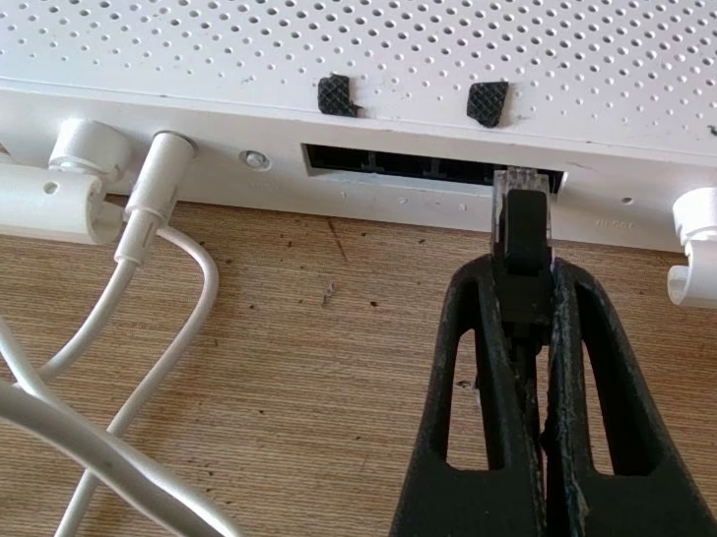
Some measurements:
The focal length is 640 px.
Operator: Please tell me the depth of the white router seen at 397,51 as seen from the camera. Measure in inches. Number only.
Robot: 5.4
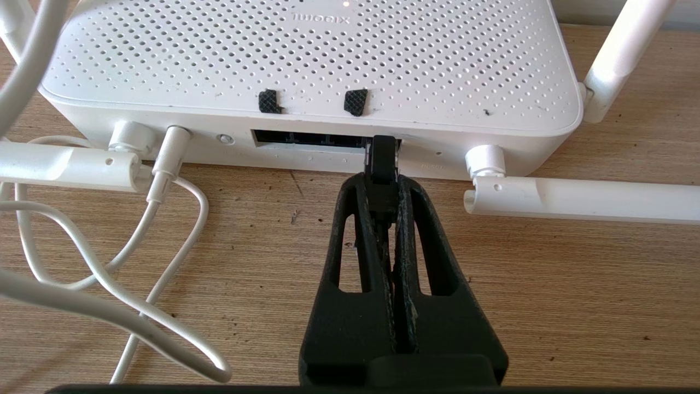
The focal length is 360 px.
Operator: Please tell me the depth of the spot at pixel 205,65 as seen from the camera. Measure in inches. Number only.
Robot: 5.1
